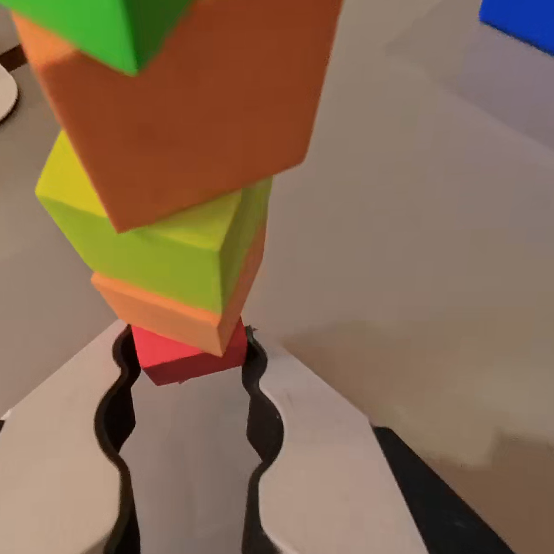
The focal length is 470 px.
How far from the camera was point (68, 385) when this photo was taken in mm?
96

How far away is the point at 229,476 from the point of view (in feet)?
0.608

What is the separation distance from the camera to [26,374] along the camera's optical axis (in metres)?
0.203

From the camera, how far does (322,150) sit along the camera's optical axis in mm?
292

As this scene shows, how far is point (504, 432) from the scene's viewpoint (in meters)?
0.207

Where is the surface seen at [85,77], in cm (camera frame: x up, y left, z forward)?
(1.6, 1.6, 4.2)

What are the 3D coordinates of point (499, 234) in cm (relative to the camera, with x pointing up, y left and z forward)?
(1.5, -10.7, 26.5)

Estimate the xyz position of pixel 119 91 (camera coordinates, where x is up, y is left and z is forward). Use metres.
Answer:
(0.016, 0.014, 0.045)

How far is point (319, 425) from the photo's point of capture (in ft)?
0.304

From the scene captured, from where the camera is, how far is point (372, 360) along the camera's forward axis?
22.1 centimetres

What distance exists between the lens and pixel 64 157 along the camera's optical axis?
0.211ft

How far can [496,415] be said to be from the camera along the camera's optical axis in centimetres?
21.1
